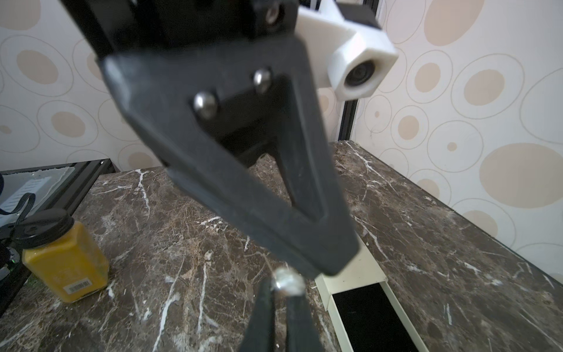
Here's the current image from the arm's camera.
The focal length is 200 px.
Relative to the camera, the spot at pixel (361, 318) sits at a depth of 0.228 metres.
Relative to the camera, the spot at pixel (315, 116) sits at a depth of 0.070 metres.
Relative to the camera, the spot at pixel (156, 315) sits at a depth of 0.236 metres.
